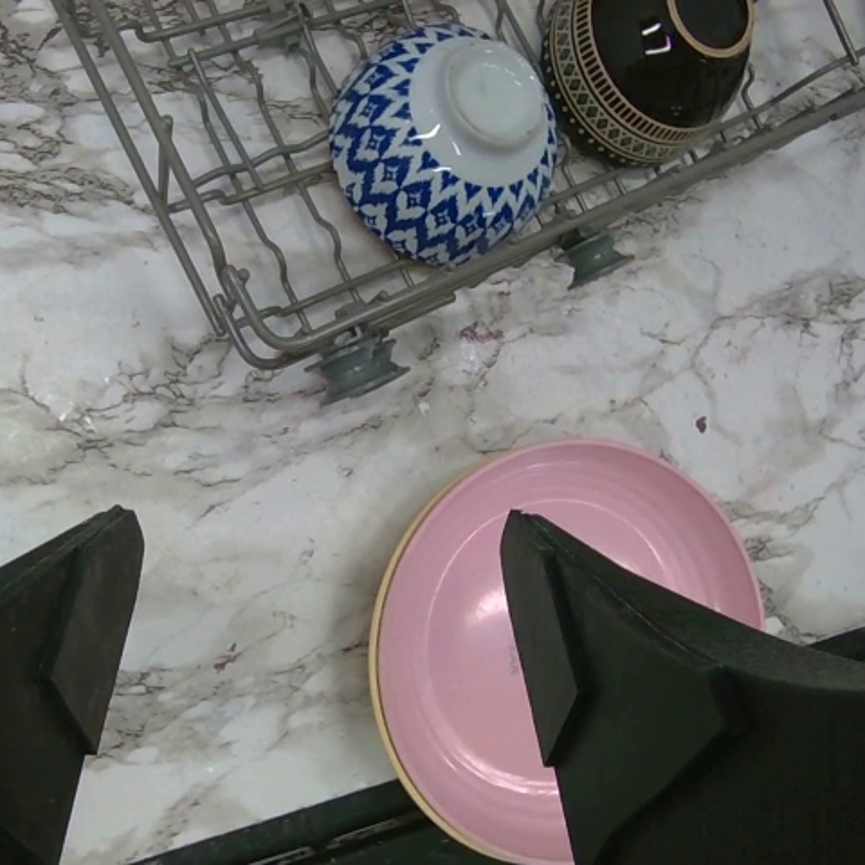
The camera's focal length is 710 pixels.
Q: how much further forward from fingertips to the blue-and-white patterned bowl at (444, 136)
Answer in centimetres. Leave out the unit.
A: 21
Q: By how much should the gripper move forward to bring its tips level with the plain round pink plate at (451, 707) in centimetres? Leave out the unit.
A: 4
Q: To center the gripper on the blue-and-white patterned bowl, go left or right?
A: right
Q: Compared with the jaws, is the plain round pink plate on the left or the right?
A: right
